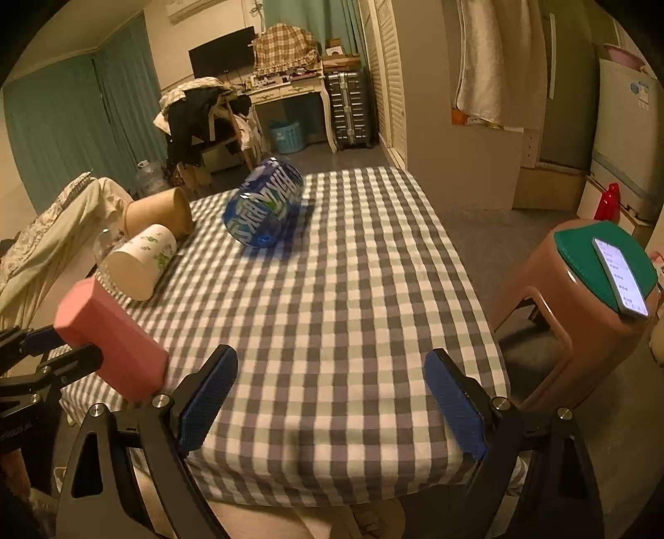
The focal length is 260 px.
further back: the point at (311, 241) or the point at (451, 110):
the point at (451, 110)
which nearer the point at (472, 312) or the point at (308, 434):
the point at (308, 434)
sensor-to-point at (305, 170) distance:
182.9 cm
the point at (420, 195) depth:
30.3 cm
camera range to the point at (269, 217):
23.8 cm
